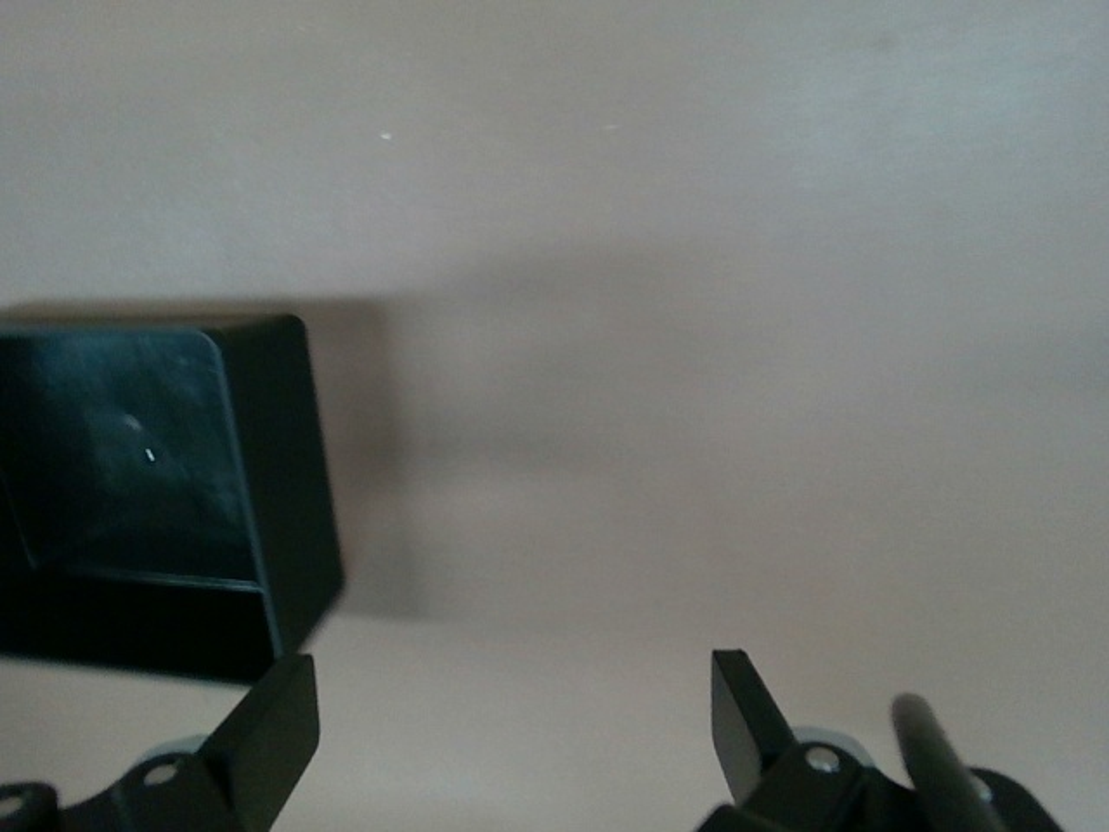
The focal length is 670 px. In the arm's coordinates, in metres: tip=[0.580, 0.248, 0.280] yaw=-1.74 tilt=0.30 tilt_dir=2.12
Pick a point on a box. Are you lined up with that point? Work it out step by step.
Box: at (286, 494)
Where the gripper would land: (638, 377)
Offset right in the image ≈ -0.214 m
Offset up in the image ≈ -0.069 m
Image right, in the arm's axes = (cos(yaw), sin(yaw)) = (cos(-1.74), sin(-1.74)) = (-0.168, -0.986)
Image up, in the arm's axes = (-sin(yaw), cos(yaw)) = (0.986, -0.168)
Move = offset right × image right + offset up × image up = -0.214 × (-0.168, -0.986) + (-0.069) × (0.986, -0.168) = (-0.032, 0.223) m
Goal = tip + move = (0.580, 0.248) + (-0.032, 0.223) = (0.548, 0.471) m
Length of the move = √((-0.032)² + 0.223²) = 0.225 m
Lined up (within 0.02 m)? 0.225 ≥ 0.02, so no
